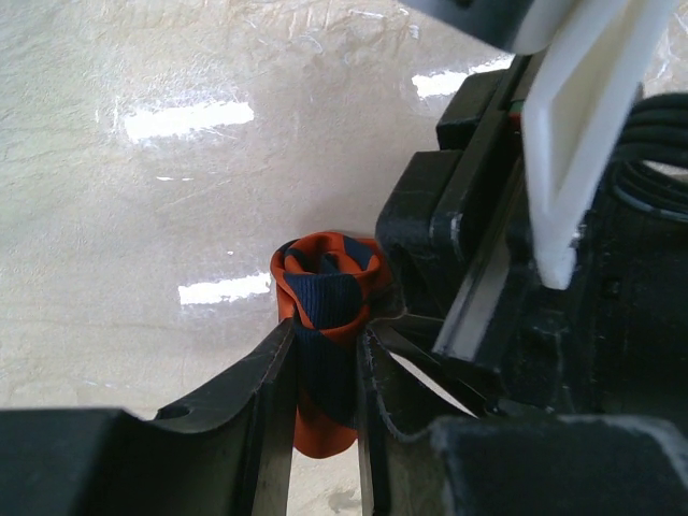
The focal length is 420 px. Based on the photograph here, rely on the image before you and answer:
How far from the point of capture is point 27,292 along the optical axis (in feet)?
0.611

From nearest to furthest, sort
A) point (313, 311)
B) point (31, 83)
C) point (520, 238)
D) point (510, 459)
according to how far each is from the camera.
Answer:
point (510, 459) < point (520, 238) < point (313, 311) < point (31, 83)

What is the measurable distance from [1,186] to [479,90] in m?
0.194

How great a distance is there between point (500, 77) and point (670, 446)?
7.9 centimetres

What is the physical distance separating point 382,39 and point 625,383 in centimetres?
15.0

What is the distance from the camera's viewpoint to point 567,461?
32mm

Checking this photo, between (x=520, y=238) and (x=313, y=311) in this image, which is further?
(x=313, y=311)

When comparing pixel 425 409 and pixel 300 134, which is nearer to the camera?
pixel 425 409

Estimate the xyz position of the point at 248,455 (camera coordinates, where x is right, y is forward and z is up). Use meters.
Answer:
(-0.017, 0.068, -0.031)

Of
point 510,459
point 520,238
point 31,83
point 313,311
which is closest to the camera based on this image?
point 510,459

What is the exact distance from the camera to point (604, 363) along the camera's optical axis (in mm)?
77

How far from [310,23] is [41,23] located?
0.103m

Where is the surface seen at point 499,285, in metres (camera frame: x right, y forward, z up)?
(0.022, 0.063, -0.004)

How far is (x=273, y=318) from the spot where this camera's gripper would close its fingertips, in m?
0.055

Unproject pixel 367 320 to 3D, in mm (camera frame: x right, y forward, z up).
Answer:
(5, 133, -19)

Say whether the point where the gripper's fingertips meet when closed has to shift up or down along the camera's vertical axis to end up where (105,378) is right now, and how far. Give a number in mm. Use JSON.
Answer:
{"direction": "down", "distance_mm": 32}

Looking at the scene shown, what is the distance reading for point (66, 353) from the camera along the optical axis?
7.65 inches

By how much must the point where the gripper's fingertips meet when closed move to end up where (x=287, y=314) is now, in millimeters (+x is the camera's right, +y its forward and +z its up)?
(-12, -12, 7)

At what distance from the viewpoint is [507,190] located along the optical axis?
77mm

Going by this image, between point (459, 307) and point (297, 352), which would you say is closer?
point (459, 307)

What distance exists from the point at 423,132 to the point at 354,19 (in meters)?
0.052

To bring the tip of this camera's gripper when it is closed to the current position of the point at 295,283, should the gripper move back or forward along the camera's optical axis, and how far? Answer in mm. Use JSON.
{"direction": "back", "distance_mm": 21}

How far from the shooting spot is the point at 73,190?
176 millimetres

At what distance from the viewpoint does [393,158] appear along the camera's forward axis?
18.0 cm

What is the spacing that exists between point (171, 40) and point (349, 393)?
15.0 centimetres

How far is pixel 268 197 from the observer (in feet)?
0.594

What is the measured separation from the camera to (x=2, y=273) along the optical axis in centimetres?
18.3
